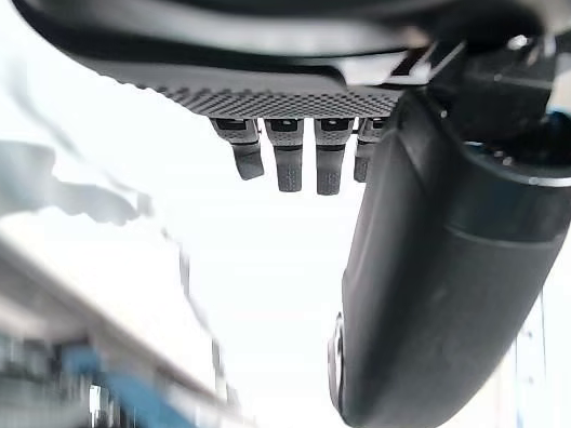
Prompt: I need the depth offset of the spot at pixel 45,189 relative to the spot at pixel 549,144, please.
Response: approx. 20cm

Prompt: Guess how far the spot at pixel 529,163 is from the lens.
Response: approx. 4cm

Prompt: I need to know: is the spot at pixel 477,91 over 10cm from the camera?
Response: no

